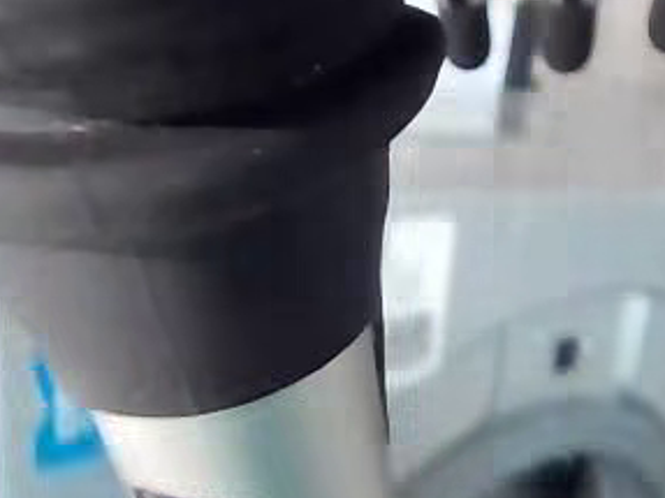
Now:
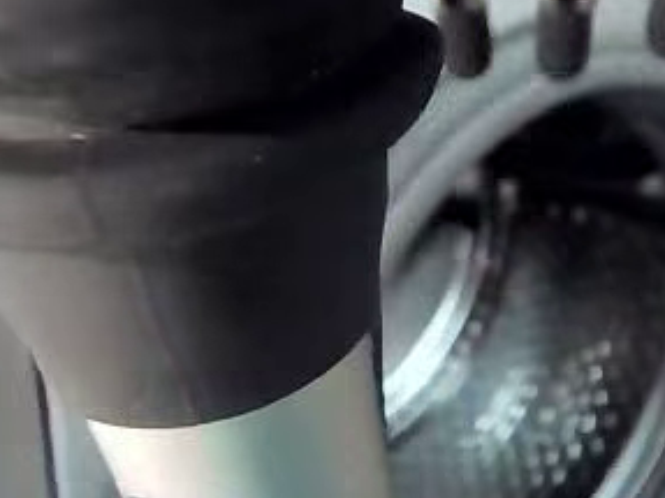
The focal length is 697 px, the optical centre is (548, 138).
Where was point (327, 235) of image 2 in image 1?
on the gripper
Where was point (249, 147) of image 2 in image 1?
on the gripper
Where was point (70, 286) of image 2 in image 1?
on the gripper
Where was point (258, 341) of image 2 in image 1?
on the gripper
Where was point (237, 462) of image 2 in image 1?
on the gripper
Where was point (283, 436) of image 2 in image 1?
on the gripper
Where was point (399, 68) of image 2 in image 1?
on the gripper
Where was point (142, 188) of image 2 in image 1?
on the gripper
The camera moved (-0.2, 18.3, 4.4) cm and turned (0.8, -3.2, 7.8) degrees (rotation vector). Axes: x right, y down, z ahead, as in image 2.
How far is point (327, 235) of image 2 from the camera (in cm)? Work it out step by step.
Same point in image 1: it moves with the camera, so can't triangulate
Depth ~ 6.9 cm
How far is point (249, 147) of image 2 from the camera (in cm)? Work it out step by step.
Same point in image 1: it moves with the camera, so can't triangulate
Depth ~ 6.0 cm
